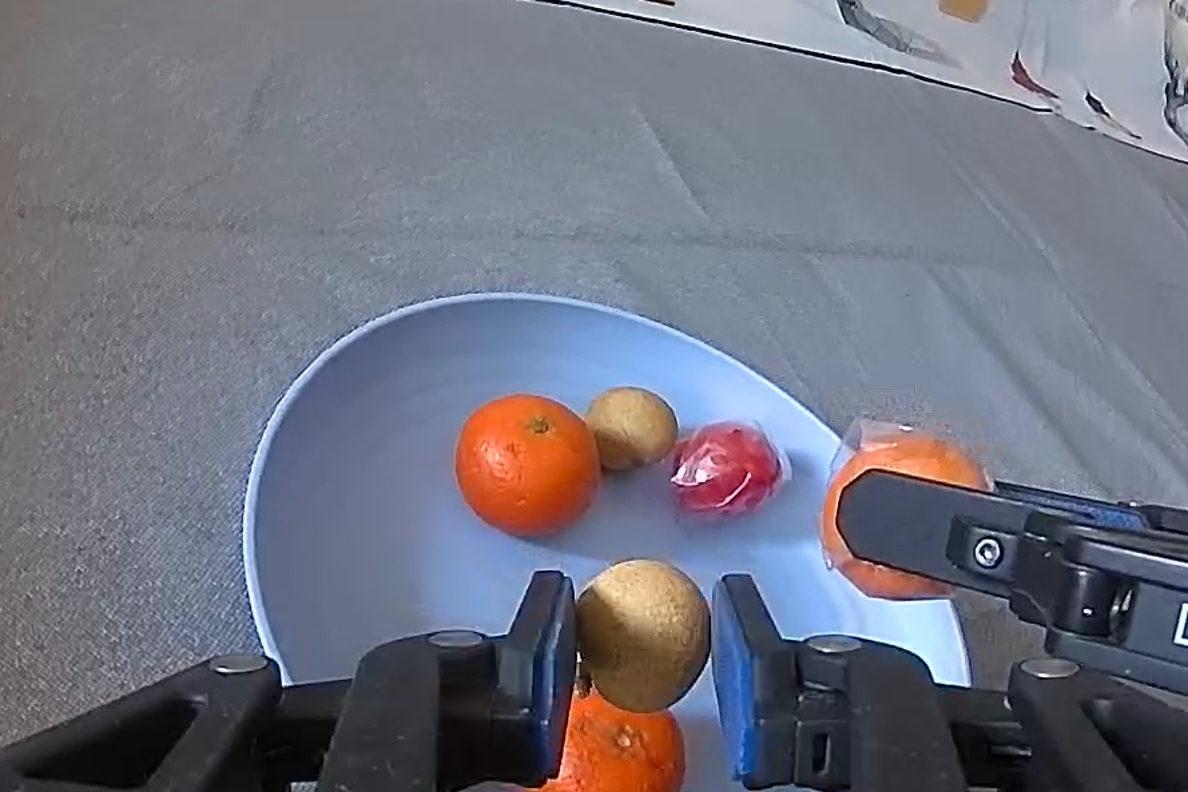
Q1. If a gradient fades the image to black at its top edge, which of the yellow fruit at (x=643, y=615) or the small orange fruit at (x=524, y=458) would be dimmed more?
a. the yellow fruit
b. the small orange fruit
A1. b. the small orange fruit

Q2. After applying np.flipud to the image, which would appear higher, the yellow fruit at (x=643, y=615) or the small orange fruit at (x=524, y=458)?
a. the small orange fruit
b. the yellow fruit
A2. b. the yellow fruit

